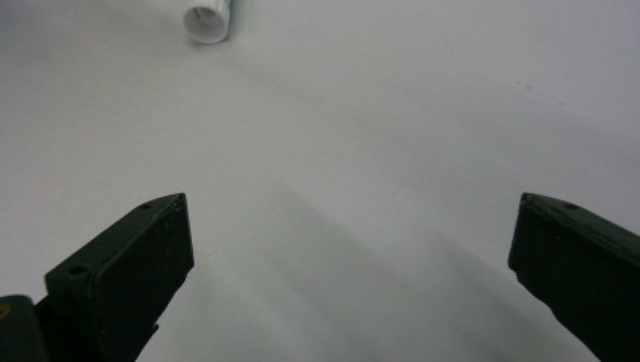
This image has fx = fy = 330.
Between the point at 550,242 and the glue stick at 209,17, how much farther out is the latter? Reply in plain English.
I'd say 10.8 cm.
How far away from the viewer does the point at 153,153 sit? Reply in plain English.
The camera is 16.2 cm from the point at 153,153.
From the camera, how far is the point at 130,171? Reply in plain English.
Its depth is about 15.8 cm.
I'm wondering how far the glue stick at 209,17 is from the point at 130,171. Reply in plain English.
I'd say 9.5 cm.
The point at 264,172 closer than the point at 453,35? (yes/no)
yes
what's the real distance the point at 153,153 to the point at 550,242
Reply in plain English.
Roughly 16.3 cm.
